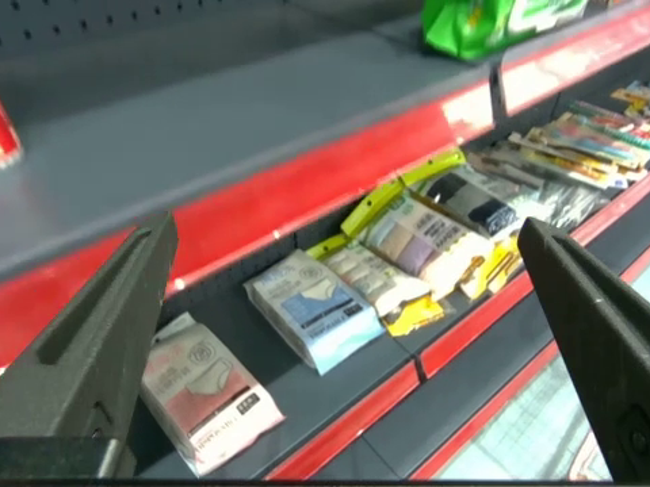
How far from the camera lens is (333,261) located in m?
0.756

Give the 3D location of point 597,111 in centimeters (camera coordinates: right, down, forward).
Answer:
(71.5, -34.5, 118.1)

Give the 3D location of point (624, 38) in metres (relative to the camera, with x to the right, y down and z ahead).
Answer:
(0.313, -0.214, 0.472)

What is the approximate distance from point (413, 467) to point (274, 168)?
33.35 inches

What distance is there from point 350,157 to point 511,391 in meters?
0.937

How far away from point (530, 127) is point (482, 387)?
2.096 ft

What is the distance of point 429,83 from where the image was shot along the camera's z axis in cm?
33.2

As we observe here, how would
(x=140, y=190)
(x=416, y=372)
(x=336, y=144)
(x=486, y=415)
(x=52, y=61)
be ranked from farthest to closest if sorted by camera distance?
(x=486, y=415)
(x=416, y=372)
(x=52, y=61)
(x=336, y=144)
(x=140, y=190)

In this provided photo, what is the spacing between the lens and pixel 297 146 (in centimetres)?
27.1

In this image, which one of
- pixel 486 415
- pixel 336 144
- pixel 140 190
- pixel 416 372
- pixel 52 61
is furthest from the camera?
pixel 486 415

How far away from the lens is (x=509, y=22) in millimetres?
366

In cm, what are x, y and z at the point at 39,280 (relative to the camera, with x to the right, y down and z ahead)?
(-13.7, 1.8, 21.1)

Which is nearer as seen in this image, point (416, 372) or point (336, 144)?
point (336, 144)

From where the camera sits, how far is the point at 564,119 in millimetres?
1127

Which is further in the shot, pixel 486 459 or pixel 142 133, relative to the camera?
pixel 486 459

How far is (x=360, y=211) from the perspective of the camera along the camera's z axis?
0.829 m

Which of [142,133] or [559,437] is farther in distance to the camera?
[559,437]

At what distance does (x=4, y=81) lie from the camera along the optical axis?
0.372m

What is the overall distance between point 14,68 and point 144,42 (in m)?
0.118

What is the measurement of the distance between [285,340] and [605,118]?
3.385 ft

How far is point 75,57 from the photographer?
41.6cm

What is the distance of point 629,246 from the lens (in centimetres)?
135.2

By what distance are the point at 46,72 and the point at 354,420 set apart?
0.525 meters
